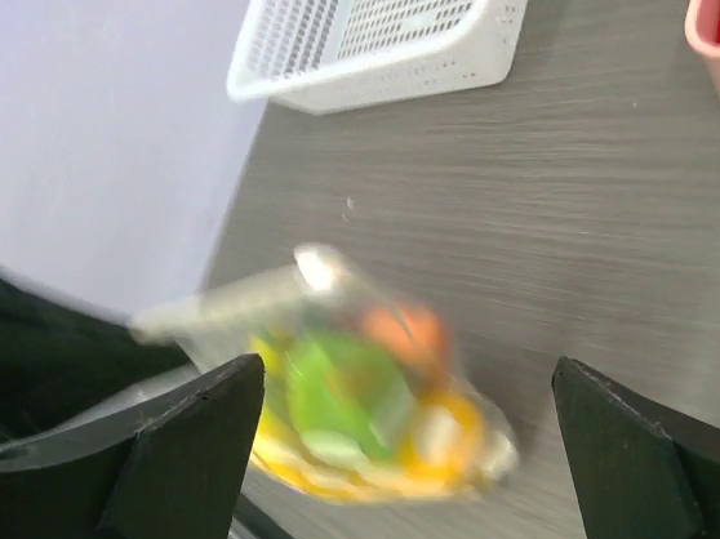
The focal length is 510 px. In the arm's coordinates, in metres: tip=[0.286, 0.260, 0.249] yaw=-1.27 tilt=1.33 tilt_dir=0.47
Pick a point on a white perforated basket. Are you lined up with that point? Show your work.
White perforated basket: pixel (374, 57)
Going straight down, the gripper lands at: (617, 452)
Error right in the image ≈ -0.115 m
Error up in the image ≈ 0.309 m
Image right, in the arm's axes = (cos(yaw), sin(yaw)) = (cos(-1.27), sin(-1.27)) = (0.296, -0.955)
Image up, in the arm's axes = (-sin(yaw), cos(yaw)) = (0.955, 0.296)
Move = error right × image right + error up × image up = -0.115 × (0.296, -0.955) + 0.309 × (0.955, 0.296) = (0.261, 0.201) m
New position = tip + move = (0.286, 0.260) + (0.261, 0.201) = (0.547, 0.461) m
Length of the move = √(0.261² + 0.201²) = 0.329 m
Lined up (within 0.02 m)? 0.329 ≥ 0.02, so no
